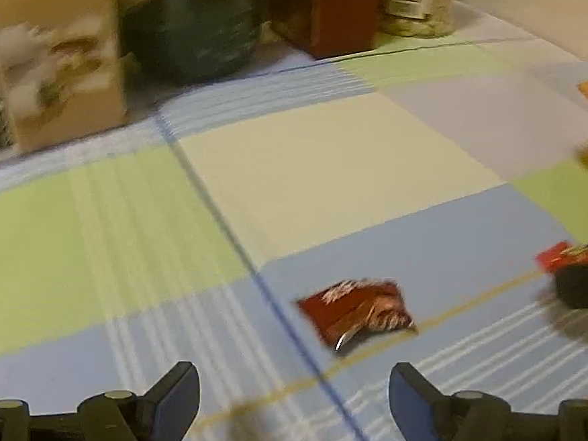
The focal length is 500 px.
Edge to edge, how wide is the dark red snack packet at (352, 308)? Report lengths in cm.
2.6 cm

